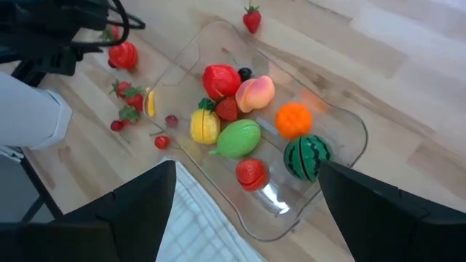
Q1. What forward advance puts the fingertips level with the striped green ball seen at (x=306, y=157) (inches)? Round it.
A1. 6 inches

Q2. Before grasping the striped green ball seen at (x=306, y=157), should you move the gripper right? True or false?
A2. True

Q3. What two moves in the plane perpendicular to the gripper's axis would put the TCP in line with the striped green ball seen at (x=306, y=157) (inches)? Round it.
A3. Right by 3 inches; down by 3 inches

